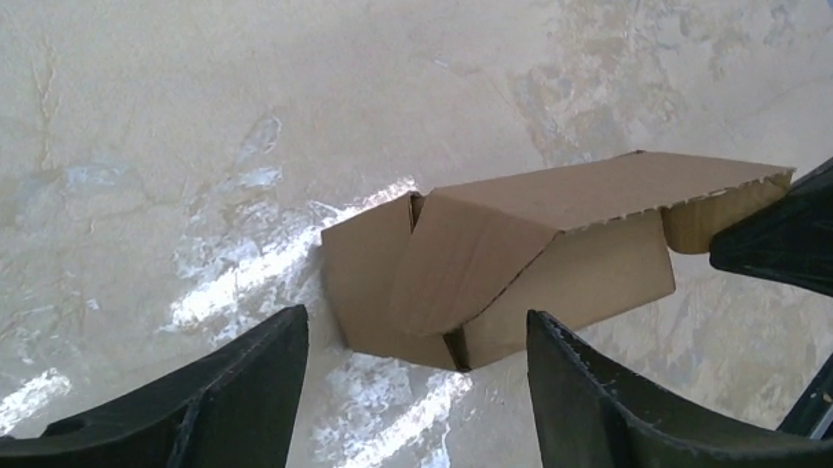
the box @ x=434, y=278 left/right from fingers (inches; use signs: + is right): +0.2
